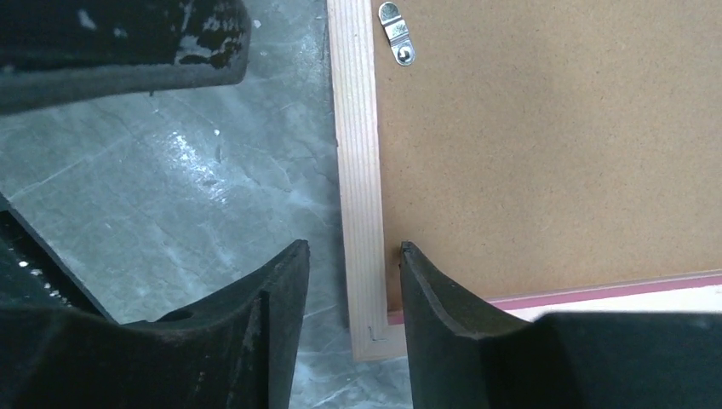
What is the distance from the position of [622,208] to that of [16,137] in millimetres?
248

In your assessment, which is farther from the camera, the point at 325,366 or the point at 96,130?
the point at 325,366

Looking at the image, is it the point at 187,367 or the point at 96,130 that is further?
the point at 96,130

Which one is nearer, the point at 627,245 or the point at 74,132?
the point at 74,132

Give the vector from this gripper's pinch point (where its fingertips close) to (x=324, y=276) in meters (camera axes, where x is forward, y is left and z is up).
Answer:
(0.013, 0.013, -0.014)

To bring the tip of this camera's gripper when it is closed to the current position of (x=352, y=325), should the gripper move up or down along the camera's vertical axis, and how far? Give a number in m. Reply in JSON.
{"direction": "down", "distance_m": 0.030}

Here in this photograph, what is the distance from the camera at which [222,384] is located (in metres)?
0.062

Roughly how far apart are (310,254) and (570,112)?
4.88 inches

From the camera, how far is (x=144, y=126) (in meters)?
0.142

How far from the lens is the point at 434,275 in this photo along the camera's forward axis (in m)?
0.104

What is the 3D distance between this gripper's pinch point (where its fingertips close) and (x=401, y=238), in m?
0.020

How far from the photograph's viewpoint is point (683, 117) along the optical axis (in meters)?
0.159

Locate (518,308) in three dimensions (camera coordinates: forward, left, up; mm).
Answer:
(158, -65, -45)

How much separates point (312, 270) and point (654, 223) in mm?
156

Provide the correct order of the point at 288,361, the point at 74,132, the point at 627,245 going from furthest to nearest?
1. the point at 627,245
2. the point at 74,132
3. the point at 288,361

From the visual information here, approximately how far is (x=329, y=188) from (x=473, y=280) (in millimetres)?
74

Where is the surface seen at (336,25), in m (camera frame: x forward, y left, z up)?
(0.126, 0.011, 0.061)

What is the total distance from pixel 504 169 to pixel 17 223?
19.5cm

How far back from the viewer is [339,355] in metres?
0.169

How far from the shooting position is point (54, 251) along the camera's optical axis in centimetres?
14.6

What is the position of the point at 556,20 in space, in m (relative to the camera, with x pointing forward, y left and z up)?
(0.145, -0.075, 0.072)

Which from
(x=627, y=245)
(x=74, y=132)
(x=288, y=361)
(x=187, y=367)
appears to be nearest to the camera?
(x=187, y=367)

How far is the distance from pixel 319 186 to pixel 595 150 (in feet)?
0.388

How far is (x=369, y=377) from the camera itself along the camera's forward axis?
17.3 cm

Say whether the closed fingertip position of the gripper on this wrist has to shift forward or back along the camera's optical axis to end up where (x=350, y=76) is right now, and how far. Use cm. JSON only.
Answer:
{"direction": "back", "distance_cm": 2.0}

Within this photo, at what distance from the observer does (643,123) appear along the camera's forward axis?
0.516 ft

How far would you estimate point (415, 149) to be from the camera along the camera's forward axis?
0.147m
